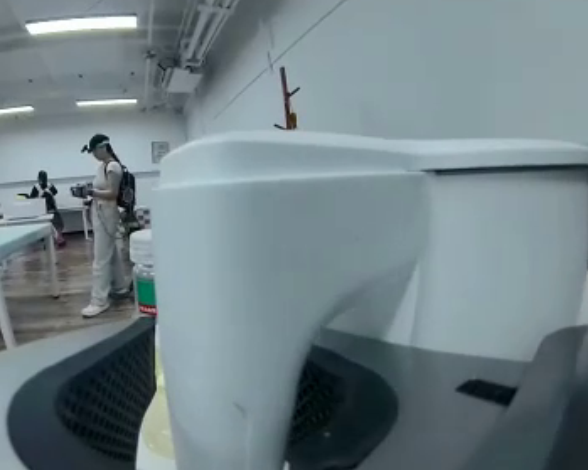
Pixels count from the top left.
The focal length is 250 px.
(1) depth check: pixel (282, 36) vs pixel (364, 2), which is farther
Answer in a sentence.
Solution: Of pixel (282, 36) and pixel (364, 2), the more remote from the camera is pixel (282, 36).
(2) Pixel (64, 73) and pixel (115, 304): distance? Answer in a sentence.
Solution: The distance from pixel (64, 73) to pixel (115, 304) is 4.60 m.
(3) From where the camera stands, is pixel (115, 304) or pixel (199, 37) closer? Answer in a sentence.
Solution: Between pixel (115, 304) and pixel (199, 37), the one that comes first in depth is pixel (115, 304).
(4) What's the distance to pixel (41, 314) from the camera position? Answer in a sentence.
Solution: The camera's distance to pixel (41, 314) comes out to 1.49 m.
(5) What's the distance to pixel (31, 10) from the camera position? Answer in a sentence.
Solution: The photo places pixel (31, 10) at a depth of 1.28 m.
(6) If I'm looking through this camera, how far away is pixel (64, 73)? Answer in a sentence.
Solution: Pixel (64, 73) is at a depth of 2.83 m.
